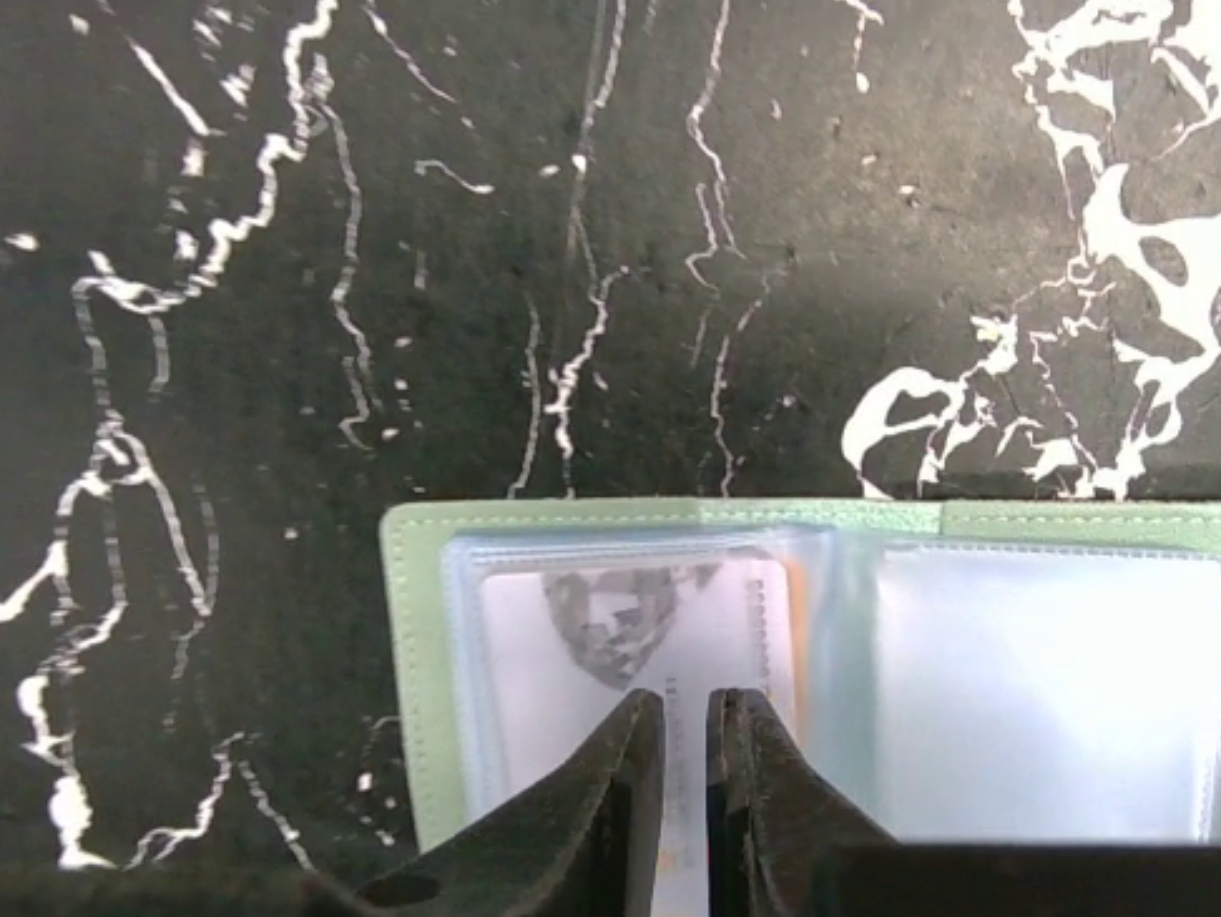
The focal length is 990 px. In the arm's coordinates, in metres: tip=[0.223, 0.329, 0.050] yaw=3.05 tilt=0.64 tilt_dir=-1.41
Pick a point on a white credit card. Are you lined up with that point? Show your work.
White credit card: at (576, 636)
Where the gripper would land if lowered vertically: (714, 654)
Offset right in the image ~ -0.024 m
Offset up in the image ~ 0.002 m
Image right, in the arm's axes = (cos(yaw), sin(yaw)) = (cos(3.05), sin(3.05)) = (-0.996, 0.091)
Image up, in the arm's axes = (-sin(yaw), cos(yaw)) = (-0.091, -0.996)
Move = offset right * image right + offset up * image up = -0.024 * (-0.996, 0.091) + 0.002 * (-0.091, -0.996) = (0.024, -0.004) m
New position = tip + move = (0.223, 0.329) + (0.024, -0.004) = (0.247, 0.325) m
Length of the move = sqrt(0.024**2 + (-0.004)**2) = 0.024 m
Lined up (within 0.02 m)? 0.024 >= 0.02, so no
